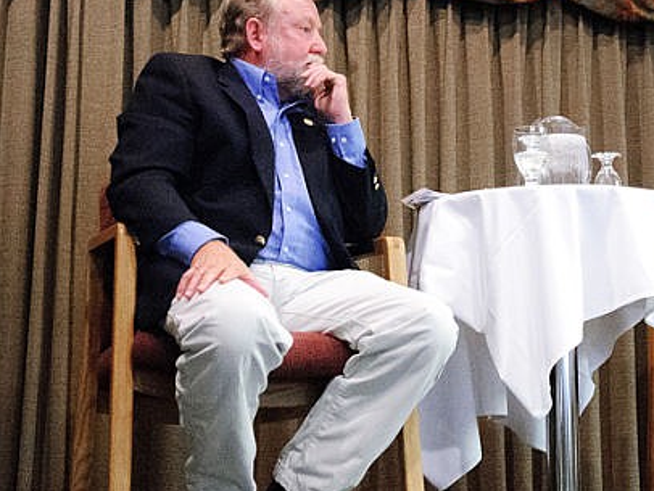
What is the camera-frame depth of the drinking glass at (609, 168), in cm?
275.2
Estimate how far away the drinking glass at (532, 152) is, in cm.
267.0
